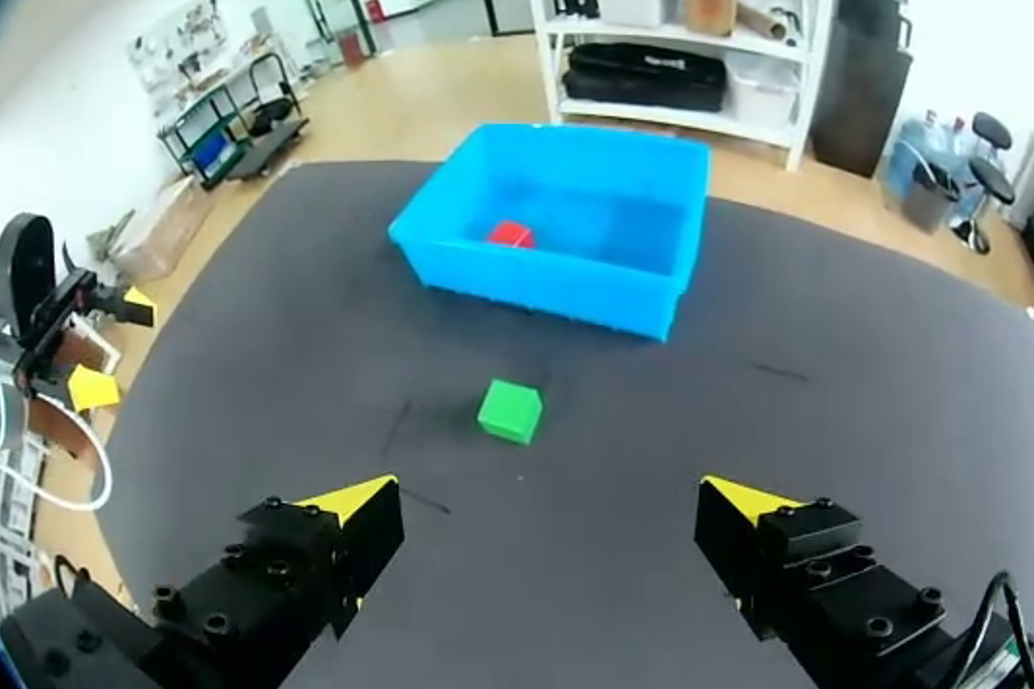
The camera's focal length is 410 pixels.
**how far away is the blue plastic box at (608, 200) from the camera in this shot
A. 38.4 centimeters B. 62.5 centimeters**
A

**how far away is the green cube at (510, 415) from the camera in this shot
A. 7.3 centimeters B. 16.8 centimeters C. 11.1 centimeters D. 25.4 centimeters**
D

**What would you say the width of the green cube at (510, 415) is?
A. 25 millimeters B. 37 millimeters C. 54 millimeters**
B

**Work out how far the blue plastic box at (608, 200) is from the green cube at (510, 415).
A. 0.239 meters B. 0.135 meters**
A

